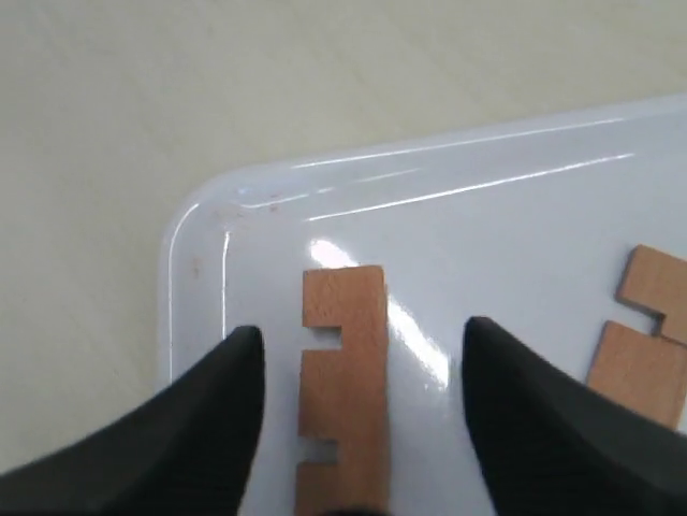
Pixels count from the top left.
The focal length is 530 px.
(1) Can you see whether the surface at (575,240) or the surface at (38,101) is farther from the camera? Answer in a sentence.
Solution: The farther one is the surface at (38,101).
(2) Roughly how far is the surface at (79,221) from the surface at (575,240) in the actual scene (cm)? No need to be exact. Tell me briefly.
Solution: About 17 centimeters, straight-line.
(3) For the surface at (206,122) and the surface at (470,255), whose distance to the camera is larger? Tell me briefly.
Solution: the surface at (206,122)
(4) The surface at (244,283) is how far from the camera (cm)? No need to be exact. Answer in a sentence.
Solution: I'd estimate 18 centimeters.
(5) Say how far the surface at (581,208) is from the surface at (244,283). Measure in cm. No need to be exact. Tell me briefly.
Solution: Roughly 11 centimeters.
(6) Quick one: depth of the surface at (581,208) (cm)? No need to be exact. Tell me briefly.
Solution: Roughly 17 centimeters.
